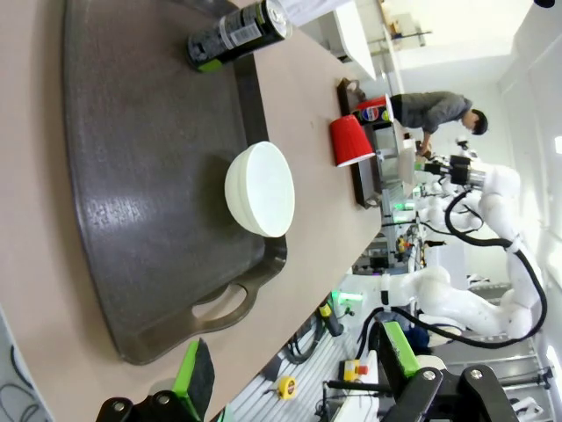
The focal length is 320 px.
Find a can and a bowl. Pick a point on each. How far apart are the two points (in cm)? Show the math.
Can: at (258, 25), depth: about 28.5 cm
Bowl: at (258, 184), depth: about 34.6 cm
Gap across the image: about 15.9 cm
Depth gap = 34.6 - 28.5 = 6.1 cm
Distance = sqrt(gap across the image^2 + depth gap^2) = sqrt(15.9^2 + 6.1^2) = 17.0 cm
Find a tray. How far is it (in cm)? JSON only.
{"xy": [156, 127], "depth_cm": 28.7}
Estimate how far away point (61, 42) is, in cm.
19.0
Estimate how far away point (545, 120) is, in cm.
279.1
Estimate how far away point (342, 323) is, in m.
1.063
